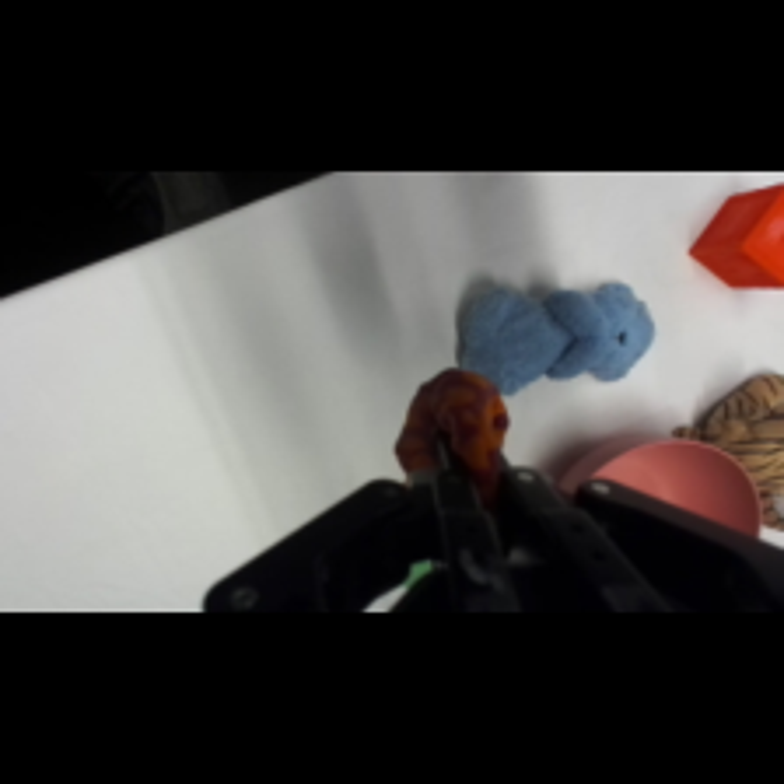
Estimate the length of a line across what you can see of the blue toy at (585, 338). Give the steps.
Physical size ≈ 14.5 cm
Opposite edges: (463, 342), (652, 336)
Apparent size = sqrt((652 - 463)^2 + (342 - 336)^2) = 189 px
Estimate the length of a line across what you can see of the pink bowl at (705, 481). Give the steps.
Physical size ≈ 13.9 cm
Opposite edges: (589, 457), (756, 497)
Apparent size = sqrt((756 - 589)^2 + (497 - 457)^2) = 172 px
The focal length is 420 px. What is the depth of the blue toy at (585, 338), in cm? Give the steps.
Depth = focal length * physical size / apparent size = 420 * 14.5 / 189 = 32.2 cm
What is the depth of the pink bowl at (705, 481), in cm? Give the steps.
Depth = focal length * physical size / apparent size = 420 * 13.9 / 172 = 33.9 cm
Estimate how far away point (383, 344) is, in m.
0.362
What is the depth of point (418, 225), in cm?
34.3
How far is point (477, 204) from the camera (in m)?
0.342
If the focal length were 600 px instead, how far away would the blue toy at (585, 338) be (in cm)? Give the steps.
Depth = focal length * physical size / apparent size = 600 * 14.5 / 189 = 46.0 cm
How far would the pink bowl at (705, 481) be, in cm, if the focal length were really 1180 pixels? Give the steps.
Depth = focal length * physical size / apparent size = 1180 * 13.9 / 172 = 95.4 cm
